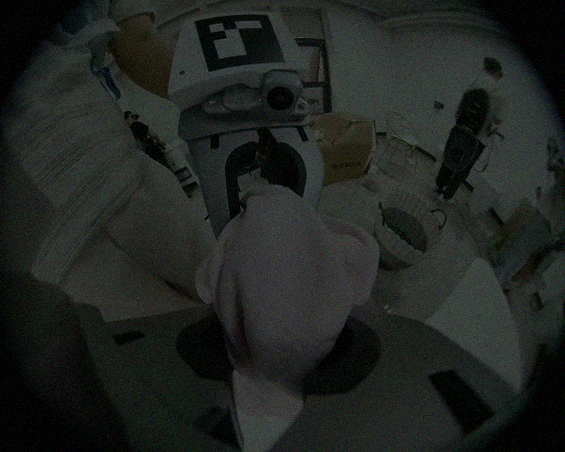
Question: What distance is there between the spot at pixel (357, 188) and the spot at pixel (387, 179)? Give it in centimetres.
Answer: 50.5

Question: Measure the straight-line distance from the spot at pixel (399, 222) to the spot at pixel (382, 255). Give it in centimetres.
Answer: 34.1

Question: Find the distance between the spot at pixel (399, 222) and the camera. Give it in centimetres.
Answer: 77.6

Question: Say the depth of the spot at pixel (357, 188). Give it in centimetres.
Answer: 132.3

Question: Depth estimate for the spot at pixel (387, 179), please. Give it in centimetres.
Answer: 133.2

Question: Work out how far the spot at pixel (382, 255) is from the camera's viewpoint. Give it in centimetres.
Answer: 68.3

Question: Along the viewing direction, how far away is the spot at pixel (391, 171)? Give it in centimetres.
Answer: 141.8

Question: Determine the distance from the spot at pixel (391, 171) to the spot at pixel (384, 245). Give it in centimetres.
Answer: 151.4

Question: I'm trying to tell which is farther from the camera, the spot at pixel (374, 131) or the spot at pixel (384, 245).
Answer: spot at pixel (374, 131)

